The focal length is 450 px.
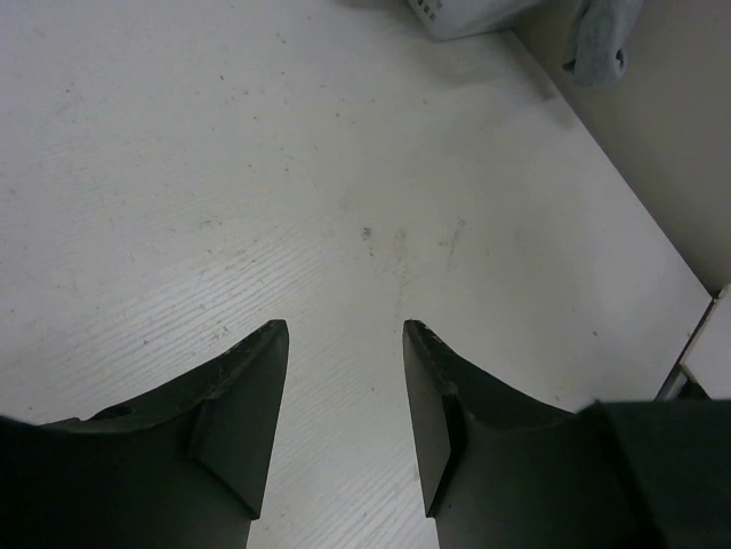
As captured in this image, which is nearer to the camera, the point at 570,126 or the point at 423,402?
the point at 423,402

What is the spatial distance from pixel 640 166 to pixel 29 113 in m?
0.63

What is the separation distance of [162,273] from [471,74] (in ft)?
1.28

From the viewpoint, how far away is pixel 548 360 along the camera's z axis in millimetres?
375

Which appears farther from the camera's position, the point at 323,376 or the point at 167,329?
the point at 323,376

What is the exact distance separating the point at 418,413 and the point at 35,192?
0.25 meters

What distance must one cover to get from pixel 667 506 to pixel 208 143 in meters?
0.32

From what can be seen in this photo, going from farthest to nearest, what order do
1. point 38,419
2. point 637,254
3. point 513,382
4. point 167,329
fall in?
1. point 637,254
2. point 513,382
3. point 167,329
4. point 38,419

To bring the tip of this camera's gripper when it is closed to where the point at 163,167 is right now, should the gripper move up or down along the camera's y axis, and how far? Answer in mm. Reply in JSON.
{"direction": "up", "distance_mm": 90}

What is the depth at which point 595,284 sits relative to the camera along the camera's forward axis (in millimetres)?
441

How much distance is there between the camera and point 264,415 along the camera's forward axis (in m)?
0.12

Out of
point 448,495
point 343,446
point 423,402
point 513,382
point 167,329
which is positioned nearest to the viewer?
point 448,495

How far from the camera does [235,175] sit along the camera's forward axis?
12.14 inches

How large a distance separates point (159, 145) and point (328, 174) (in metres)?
0.12

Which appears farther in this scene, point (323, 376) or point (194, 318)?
point (323, 376)

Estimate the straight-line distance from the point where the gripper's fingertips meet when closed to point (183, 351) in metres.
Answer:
0.14

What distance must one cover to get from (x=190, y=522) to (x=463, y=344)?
11.43 inches

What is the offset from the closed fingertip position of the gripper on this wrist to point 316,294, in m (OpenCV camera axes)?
(-0.022, -0.007, 0.153)

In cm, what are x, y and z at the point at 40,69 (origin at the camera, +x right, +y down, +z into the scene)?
(-19.7, -13.2, 27.5)

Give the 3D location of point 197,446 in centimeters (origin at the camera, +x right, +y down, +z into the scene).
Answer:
(-2.6, 2.7, 7.2)

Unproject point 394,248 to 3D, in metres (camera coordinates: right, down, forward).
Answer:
(0.029, -0.025, 0.346)

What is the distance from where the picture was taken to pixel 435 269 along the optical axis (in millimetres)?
357

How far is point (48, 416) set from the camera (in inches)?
8.41

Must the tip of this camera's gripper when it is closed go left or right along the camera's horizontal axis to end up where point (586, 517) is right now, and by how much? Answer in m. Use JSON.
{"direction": "right", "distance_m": 0.025}

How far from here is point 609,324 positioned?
0.43 metres

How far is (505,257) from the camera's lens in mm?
398

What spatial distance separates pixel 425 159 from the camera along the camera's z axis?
1.305ft
